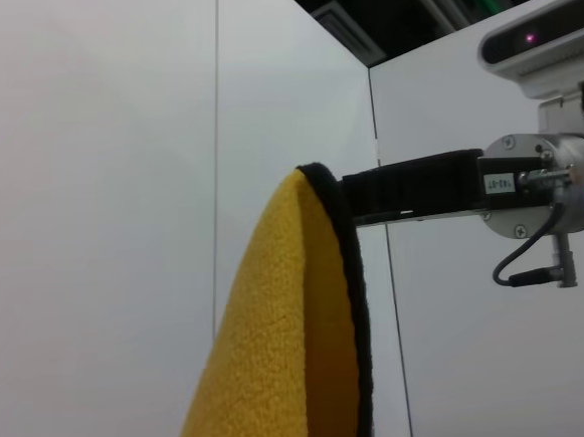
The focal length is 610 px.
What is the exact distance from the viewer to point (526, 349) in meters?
0.809

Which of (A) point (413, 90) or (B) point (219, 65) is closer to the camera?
(B) point (219, 65)

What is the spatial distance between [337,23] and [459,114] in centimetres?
228.8

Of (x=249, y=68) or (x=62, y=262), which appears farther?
(x=249, y=68)

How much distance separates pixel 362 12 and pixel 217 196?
266.9cm

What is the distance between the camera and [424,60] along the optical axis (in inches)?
43.56

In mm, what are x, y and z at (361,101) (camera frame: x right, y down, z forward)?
(122, -205, 1081)

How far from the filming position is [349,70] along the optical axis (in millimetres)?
1081

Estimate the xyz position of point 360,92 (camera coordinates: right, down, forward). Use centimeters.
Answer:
(12.1, -22.2, 108.8)

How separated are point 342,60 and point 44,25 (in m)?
0.626

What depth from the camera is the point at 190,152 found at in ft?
2.122

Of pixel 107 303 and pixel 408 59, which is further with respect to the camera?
pixel 408 59

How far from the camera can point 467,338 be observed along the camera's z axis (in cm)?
85.5

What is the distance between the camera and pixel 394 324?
91.4 centimetres

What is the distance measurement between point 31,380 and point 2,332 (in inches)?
1.55

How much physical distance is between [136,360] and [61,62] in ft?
0.867

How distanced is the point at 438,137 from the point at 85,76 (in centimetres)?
63.2

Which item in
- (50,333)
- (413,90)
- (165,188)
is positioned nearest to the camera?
(50,333)

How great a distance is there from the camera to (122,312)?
0.505m

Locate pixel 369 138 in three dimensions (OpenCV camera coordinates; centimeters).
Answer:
(13.3, -13.9, 105.9)

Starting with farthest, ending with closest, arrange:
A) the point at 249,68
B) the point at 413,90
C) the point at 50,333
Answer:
the point at 413,90 > the point at 249,68 > the point at 50,333

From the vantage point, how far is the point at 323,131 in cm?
92.4

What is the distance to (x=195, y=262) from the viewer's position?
0.598 m
